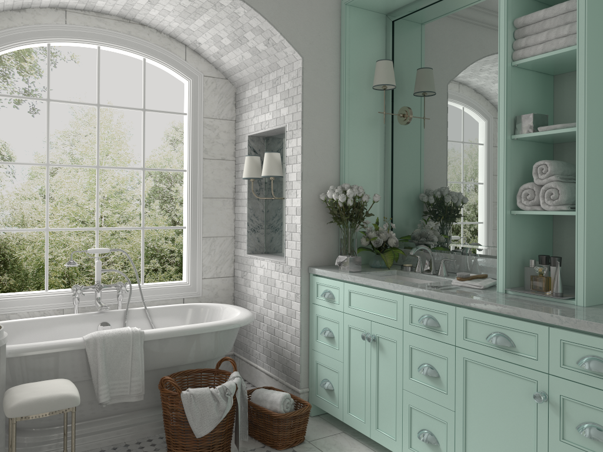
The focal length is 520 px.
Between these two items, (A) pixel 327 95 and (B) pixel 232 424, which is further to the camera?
(A) pixel 327 95

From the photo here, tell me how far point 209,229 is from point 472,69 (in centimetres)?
268

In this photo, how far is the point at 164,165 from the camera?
9.81m

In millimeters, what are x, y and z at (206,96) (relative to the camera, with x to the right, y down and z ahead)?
(-881, -1000, 4864)

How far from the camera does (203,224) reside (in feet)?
15.9

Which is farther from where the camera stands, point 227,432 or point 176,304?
point 176,304

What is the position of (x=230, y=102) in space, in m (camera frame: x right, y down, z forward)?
(-0.68, -0.98, 4.99)

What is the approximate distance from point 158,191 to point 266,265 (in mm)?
5850

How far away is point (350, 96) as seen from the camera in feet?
13.7

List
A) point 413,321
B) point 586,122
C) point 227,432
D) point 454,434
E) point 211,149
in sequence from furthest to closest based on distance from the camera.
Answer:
point 211,149
point 227,432
point 413,321
point 454,434
point 586,122

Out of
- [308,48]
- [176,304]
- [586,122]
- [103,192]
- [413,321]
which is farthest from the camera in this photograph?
[103,192]

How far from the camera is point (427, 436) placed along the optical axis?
292 cm

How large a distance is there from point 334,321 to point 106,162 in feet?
22.4

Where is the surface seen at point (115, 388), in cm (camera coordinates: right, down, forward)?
(-119, 118, 333)

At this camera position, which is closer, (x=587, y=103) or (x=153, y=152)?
(x=587, y=103)

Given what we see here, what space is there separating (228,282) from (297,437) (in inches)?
71.8

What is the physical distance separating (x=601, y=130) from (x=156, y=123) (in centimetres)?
839

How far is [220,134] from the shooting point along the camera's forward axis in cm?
494

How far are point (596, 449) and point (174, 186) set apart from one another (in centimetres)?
867

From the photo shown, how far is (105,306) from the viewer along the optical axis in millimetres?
3992

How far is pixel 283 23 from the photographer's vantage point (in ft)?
12.8

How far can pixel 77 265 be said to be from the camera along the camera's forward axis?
161 inches

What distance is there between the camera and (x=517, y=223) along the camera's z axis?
292cm
